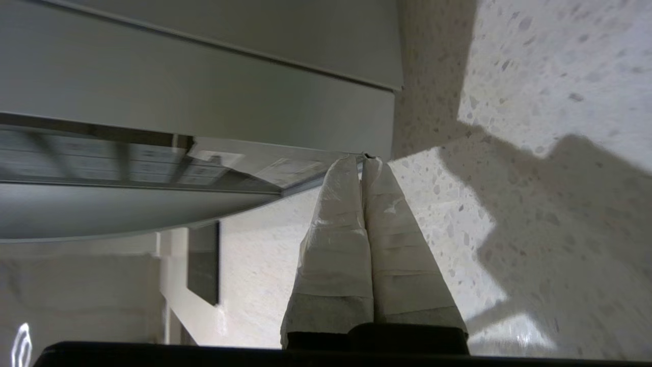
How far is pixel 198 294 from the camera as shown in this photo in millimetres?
600

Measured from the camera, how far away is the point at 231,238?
0.423m
